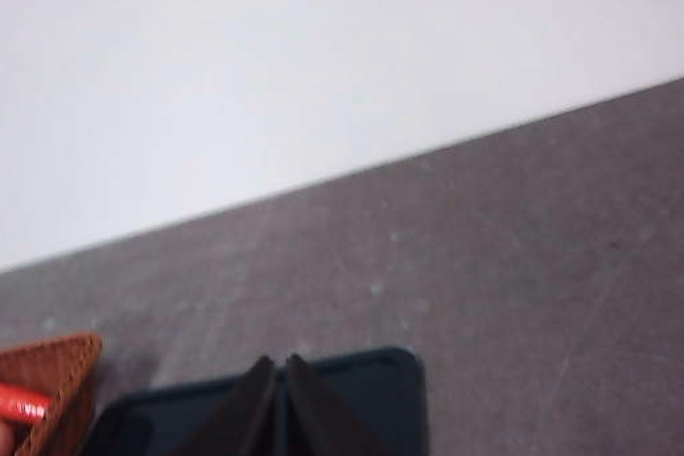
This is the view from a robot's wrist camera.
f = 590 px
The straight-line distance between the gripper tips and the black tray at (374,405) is 30.9 cm.
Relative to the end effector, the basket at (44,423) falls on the left.
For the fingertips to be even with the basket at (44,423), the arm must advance 24.6 cm.
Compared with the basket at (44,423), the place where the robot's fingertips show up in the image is higher.
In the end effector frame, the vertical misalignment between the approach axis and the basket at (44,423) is 21.4 cm down.
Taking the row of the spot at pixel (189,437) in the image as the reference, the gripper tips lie above it.
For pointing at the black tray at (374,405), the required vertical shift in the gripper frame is down.
